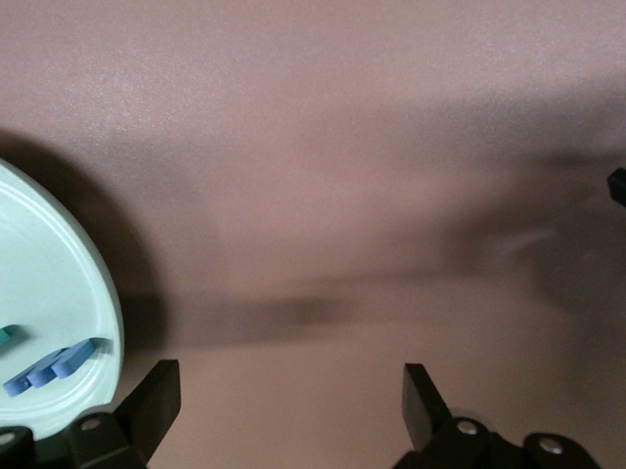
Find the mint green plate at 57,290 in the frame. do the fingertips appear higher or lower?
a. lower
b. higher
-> a
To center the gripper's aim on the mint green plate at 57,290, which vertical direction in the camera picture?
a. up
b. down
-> a
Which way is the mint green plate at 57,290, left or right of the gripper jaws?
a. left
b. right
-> a
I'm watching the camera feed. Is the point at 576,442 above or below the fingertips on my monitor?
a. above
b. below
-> b
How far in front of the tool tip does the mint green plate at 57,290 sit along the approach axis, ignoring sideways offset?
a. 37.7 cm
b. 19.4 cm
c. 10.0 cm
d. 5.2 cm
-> d
